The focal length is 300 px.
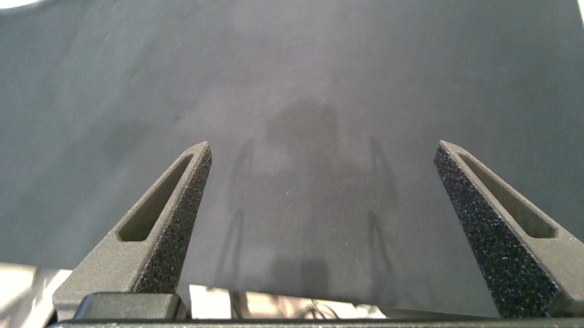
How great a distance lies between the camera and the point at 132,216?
0.277 feet

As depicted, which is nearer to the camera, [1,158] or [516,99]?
[1,158]

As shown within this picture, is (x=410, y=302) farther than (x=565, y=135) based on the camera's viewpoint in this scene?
No

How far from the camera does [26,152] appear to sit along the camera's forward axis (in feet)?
0.748

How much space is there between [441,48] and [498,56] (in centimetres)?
5.5

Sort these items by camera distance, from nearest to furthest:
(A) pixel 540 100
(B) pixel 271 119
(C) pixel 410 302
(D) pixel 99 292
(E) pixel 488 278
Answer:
(D) pixel 99 292
(E) pixel 488 278
(C) pixel 410 302
(B) pixel 271 119
(A) pixel 540 100

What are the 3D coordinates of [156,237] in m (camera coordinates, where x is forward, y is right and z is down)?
(0.077, -0.037, 0.019)

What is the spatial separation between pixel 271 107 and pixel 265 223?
9.6cm

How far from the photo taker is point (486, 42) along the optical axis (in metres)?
0.282

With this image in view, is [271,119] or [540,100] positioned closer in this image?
[271,119]

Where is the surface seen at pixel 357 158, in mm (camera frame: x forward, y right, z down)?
(241, 50, -4)

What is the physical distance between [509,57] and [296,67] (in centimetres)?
20.3

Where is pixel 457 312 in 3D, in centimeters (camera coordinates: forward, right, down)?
(21.2, 11.6, 10.7)

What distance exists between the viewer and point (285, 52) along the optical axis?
26.3 centimetres

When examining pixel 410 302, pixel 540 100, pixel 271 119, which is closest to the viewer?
pixel 410 302

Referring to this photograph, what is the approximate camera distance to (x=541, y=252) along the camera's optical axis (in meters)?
0.073

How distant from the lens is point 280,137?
0.791ft

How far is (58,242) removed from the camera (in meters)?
0.211

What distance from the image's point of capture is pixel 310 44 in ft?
0.875

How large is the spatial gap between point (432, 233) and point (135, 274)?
21.6cm

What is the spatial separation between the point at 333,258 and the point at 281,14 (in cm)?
21.9

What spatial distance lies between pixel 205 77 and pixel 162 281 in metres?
0.206

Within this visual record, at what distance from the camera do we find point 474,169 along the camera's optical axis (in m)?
0.106
